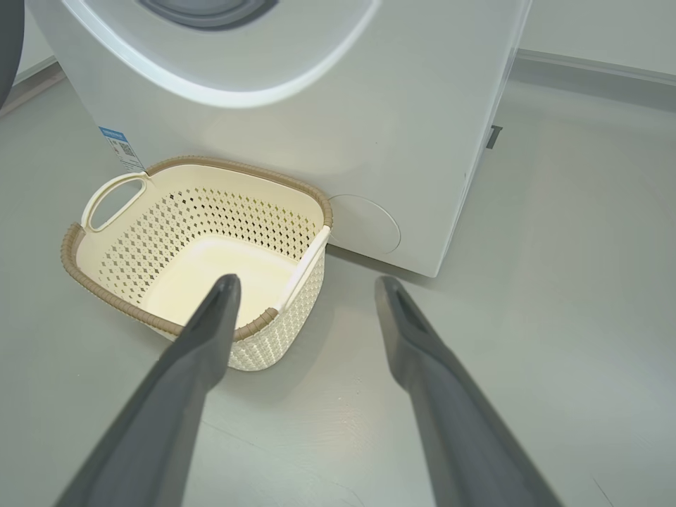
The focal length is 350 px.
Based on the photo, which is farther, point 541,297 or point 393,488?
point 541,297

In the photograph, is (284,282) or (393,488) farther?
(284,282)

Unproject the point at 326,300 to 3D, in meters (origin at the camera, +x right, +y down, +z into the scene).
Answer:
(-0.018, 0.064, 0.471)

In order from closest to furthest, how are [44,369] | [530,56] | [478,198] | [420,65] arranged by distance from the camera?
[420,65] < [44,369] < [478,198] < [530,56]

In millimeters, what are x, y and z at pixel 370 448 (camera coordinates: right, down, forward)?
(33, 202, 345)

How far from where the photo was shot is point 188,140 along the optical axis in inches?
18.17

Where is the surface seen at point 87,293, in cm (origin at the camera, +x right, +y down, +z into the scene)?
(-38.6, 6.0, 47.9)

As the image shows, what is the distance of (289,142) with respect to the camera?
0.400 meters

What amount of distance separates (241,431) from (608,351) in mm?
428

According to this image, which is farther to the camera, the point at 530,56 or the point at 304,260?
the point at 530,56

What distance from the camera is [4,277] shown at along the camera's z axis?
497 millimetres

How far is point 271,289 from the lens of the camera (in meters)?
0.478

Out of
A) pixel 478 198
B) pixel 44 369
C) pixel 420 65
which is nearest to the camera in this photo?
pixel 420 65

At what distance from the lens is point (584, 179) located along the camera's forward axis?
2.046 feet

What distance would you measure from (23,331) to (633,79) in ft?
3.834

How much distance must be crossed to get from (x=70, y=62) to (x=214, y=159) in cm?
25.9

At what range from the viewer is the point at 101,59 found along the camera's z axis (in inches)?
16.68

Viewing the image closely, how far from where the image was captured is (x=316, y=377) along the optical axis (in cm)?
39.7

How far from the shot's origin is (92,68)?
1.454 feet

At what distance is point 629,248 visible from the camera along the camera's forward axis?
52.1 cm

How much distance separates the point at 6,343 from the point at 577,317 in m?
0.767

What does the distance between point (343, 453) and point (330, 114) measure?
34.6 centimetres

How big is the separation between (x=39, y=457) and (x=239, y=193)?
39.7 centimetres
